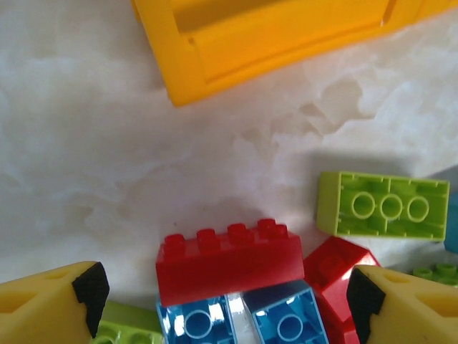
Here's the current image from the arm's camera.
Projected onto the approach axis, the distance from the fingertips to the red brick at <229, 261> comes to 24 millimeters.
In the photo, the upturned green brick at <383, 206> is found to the right of the gripper.
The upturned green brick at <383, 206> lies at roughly 151 millimeters from the camera.
